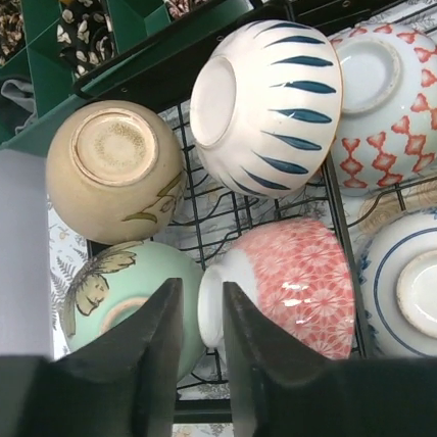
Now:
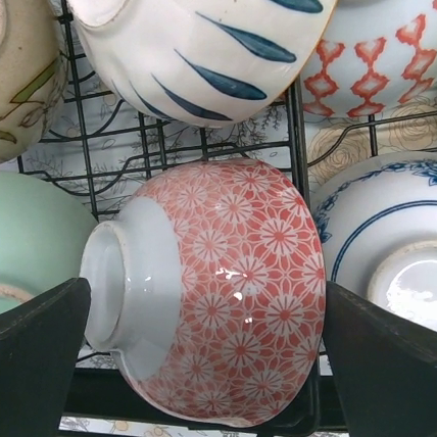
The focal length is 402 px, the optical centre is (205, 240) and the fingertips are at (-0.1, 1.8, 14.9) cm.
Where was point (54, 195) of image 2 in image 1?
[179, 254]
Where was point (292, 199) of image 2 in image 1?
[323, 234]
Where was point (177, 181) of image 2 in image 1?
[250, 235]
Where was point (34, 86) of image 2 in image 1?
[170, 186]
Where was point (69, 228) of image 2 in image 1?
[190, 278]
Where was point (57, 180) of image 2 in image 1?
[180, 250]
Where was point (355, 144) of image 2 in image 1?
[394, 208]
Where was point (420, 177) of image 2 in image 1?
[428, 215]
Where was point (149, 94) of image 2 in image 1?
[239, 177]
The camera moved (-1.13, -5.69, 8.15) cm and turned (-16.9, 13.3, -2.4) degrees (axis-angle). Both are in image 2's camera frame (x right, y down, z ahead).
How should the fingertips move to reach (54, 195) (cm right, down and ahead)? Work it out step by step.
Match in image 1: (179, 254)
Lens distortion: small
Corrected for the turn = (179, 254) rotated by (16.9, -13.3, 2.4) degrees = (81, 127)
Shift in y = 127 − 195 = -68 px
Pixels from centre = 127 − 240 = -113 px
Depth = (focal length × move down − pixels from centre × move ahead) / shift = (402 × (-5.69) − (-113) × 8.15) / (-68) = (-2287.38 − (-920.95)) / (-68) = -1366.43 / (-68) = 20.1 cm
Right of the camera = (x − centre x) × depth / focal length = (54 − 205) × 20.1 / 402 = -7.6 cm
Down from the camera = (y − centre y) × depth / focal length = (195 − 240) × 20.1 / 402 = -2.3 cm
Offset = (right, down, depth) − fingertips = (-7.6, -2.3, 20.1) − (-0.1, 1.8, 14.9) = (-7.5, -4.1, 5.2) cm
Between the fingers? no
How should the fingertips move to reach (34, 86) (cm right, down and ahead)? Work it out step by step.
Match in image 1: (170, 186)
Lens distortion: small
Corrected for the turn = (170, 186) rotated by (16.9, -13.3, 2.4) degrees = (69, 46)
Shift in y = 46 − 86 = -40 px
Pixels from centre = 46 − 240 = -194 px
Depth = (focal length × move down − pixels from centre × move ahead) / shift = (402 × (-5.69) − (-194) × 8.15) / (-40) = (-2287.38 − (-1581.1)) / (-40) = -706.28 / (-40) = 17.7 cm
Right of the camera ≈ -7.7 cm
Down from the camera ≈ -6.9 cm
Offset = (right, down, depth) − fingertips = (-7.7, -6.9, 17.7) − (-0.1, 1.8, 14.9) = (-7.6, -8.7, 2.8) cm
Between the fingers? no
